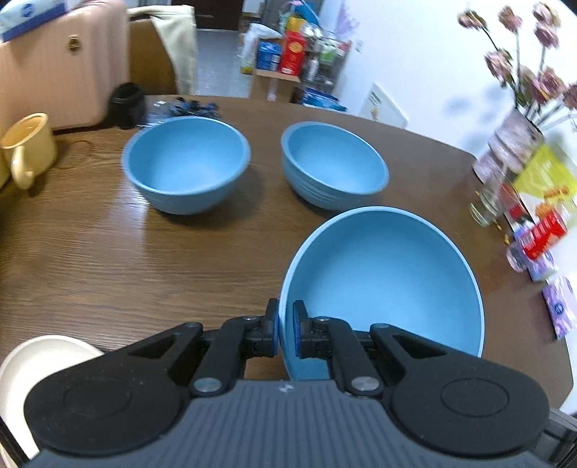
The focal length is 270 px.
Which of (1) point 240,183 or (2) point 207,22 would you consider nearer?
(1) point 240,183

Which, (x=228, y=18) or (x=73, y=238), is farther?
(x=228, y=18)

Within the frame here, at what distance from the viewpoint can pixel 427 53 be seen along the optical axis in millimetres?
871

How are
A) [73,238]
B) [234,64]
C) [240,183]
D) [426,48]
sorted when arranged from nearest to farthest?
[73,238] → [240,183] → [426,48] → [234,64]

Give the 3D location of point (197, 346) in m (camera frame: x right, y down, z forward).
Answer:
(-0.032, 0.037, 0.085)

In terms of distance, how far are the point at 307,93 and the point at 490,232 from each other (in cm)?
163.6

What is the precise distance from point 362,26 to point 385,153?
155.7cm

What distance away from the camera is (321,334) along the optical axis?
10.0 cm

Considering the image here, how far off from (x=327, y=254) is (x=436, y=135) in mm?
1026

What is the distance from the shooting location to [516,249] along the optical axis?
424 mm

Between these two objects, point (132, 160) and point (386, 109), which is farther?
point (386, 109)

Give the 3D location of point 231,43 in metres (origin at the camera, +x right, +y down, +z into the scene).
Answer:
(-0.786, -2.743, 2.960)

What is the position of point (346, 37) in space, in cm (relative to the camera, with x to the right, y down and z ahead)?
(43.9, -153.7, 157.9)

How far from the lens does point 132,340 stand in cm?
22.3

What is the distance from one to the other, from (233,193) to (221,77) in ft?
8.010

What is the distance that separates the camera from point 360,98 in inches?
58.69

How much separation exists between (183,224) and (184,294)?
0.301 feet

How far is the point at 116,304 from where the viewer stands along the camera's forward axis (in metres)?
0.238

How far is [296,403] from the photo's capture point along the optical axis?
0.174ft

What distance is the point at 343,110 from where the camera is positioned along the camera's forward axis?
1.626 metres

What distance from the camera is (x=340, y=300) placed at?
19.4 centimetres

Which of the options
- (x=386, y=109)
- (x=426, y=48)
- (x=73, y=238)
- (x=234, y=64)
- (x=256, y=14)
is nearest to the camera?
(x=73, y=238)

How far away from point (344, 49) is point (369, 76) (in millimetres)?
449
